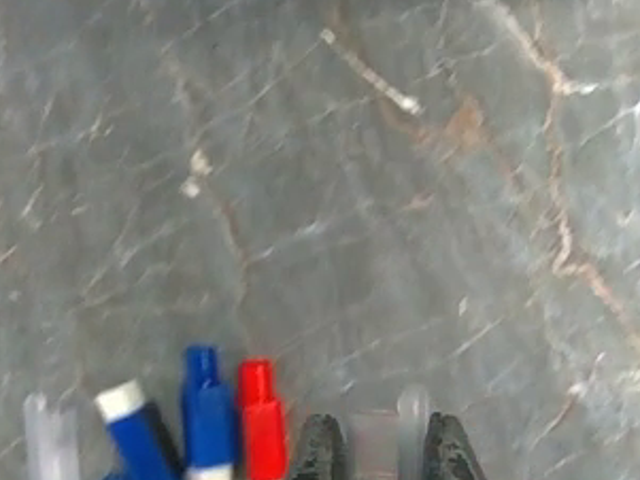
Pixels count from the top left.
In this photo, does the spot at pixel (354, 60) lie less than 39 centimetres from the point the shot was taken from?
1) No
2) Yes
2)
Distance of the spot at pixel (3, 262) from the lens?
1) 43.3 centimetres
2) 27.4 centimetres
2)
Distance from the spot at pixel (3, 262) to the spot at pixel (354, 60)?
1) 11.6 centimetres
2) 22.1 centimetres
1)
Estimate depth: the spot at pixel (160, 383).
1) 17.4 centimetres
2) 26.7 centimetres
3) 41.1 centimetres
2)
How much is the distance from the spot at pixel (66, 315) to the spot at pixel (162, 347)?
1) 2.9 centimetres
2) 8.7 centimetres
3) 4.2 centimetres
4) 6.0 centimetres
1)
